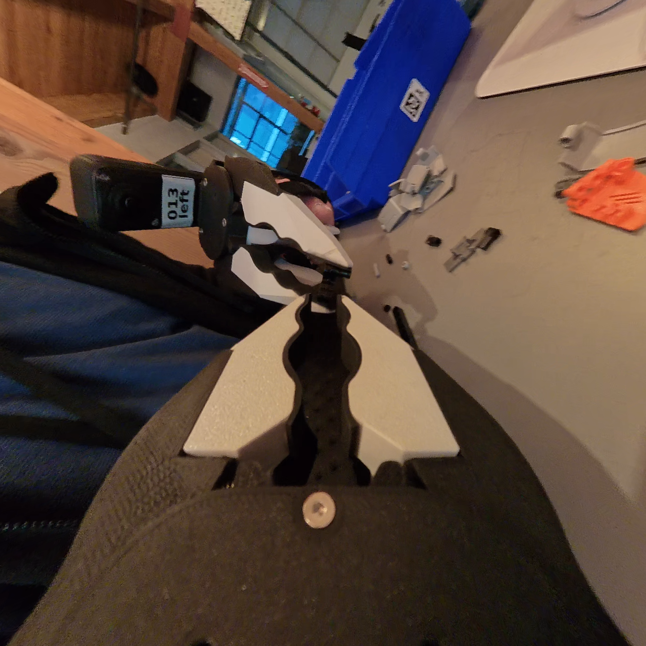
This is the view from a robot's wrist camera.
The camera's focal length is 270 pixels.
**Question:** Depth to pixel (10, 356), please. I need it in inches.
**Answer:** 7.9 inches or so.

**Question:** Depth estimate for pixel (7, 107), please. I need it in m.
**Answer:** Its depth is about 0.561 metres.

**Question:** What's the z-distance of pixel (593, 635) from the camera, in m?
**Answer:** Around 0.039 metres.

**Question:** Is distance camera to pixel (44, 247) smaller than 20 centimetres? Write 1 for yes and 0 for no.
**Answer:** 0

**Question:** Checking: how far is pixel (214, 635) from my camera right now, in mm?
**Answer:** 37 millimetres, roughly.

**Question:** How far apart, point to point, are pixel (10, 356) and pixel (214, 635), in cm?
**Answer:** Somewhere around 27.2 centimetres.

